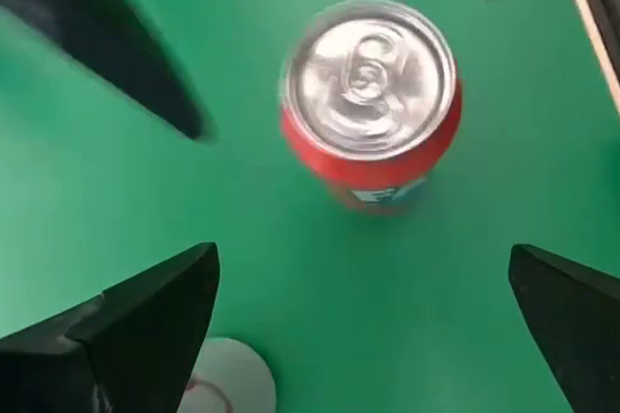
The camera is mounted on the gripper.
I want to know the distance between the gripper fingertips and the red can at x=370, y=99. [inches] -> 1.9 inches
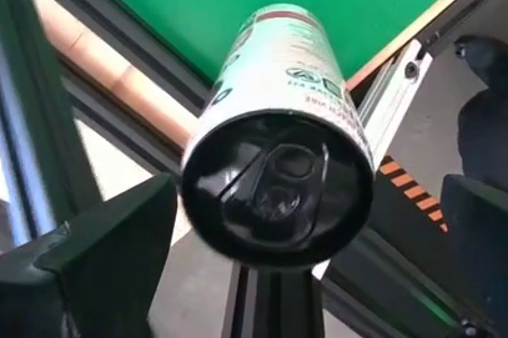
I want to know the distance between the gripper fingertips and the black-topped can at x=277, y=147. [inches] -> 0.7 inches
